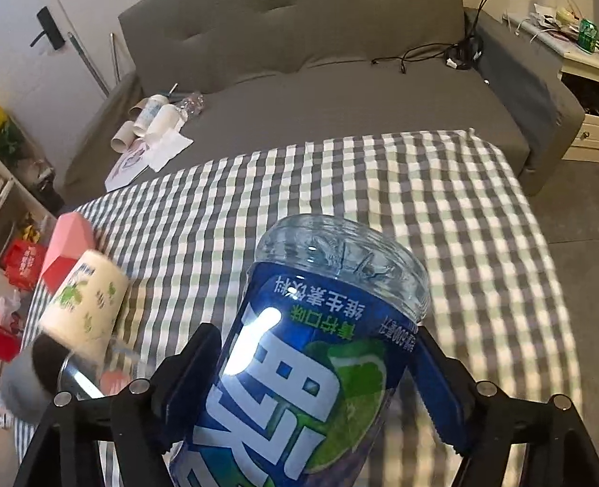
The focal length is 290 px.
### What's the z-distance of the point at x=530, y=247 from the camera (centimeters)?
16.8

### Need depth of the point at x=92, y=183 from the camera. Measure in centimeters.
74.1

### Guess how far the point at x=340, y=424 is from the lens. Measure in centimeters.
7.3

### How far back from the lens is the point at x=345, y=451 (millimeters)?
71

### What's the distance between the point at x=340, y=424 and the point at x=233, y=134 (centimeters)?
72.9

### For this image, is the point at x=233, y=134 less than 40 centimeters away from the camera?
No.

